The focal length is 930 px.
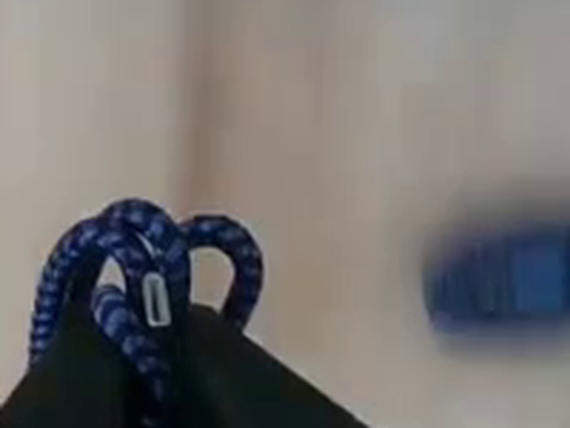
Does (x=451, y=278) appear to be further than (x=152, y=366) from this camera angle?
Yes

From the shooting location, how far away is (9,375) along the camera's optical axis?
0.24 meters

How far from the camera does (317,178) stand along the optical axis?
0.23m

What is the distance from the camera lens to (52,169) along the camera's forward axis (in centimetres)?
23.9

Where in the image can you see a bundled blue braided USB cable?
(138,266)

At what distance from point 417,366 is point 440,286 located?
2.4 centimetres

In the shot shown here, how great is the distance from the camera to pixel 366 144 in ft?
0.75

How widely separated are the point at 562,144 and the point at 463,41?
31 mm

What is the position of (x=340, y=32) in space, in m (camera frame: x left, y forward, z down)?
(-0.012, 0.227, -0.043)

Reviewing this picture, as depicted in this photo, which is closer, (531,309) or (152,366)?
(152,366)

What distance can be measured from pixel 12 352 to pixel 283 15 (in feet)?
0.37

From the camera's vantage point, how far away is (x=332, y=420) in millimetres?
79

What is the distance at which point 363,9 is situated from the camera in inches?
8.90

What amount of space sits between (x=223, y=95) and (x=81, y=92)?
38 mm

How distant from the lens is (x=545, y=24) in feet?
0.73

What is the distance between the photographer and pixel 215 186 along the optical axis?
23.4 cm

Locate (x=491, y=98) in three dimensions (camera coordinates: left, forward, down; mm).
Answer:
(-45, 225, -26)
